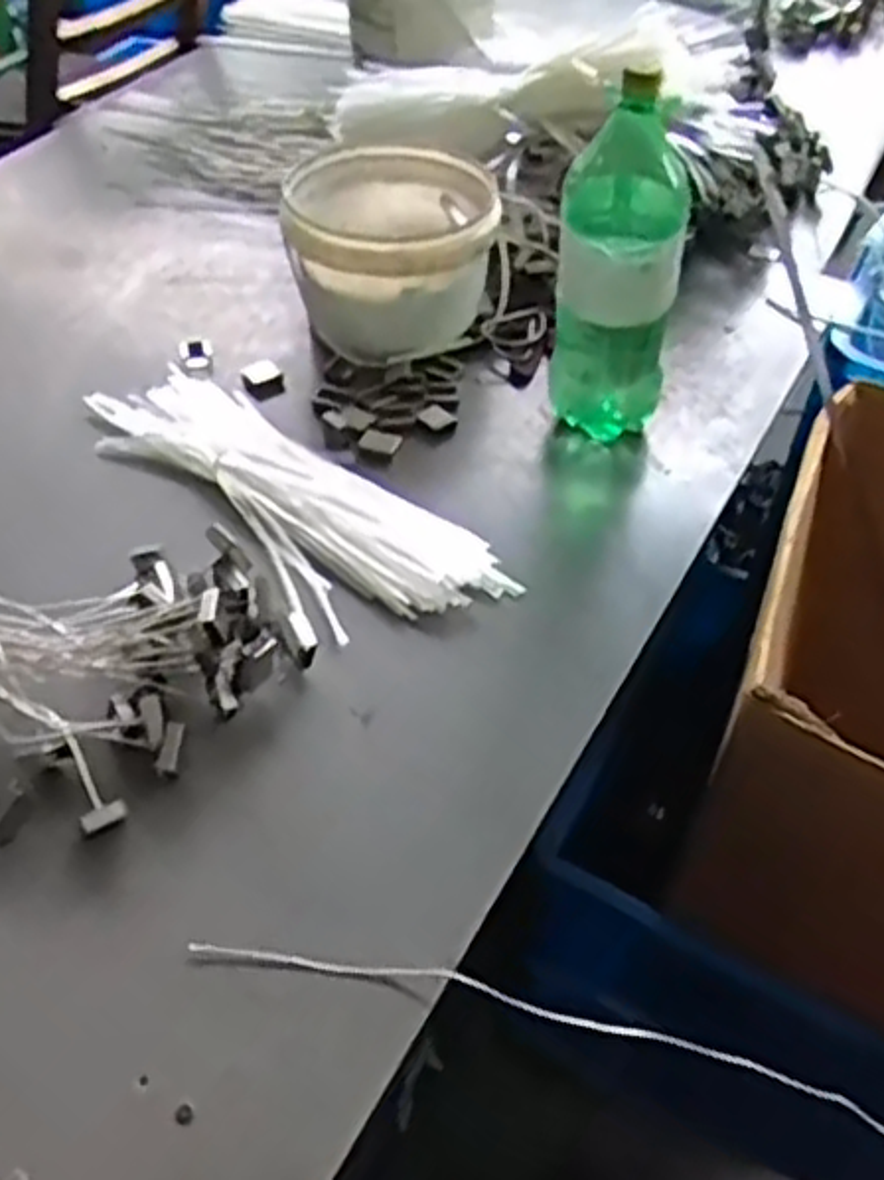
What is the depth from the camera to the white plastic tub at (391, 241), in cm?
116.6
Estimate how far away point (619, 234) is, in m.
0.949
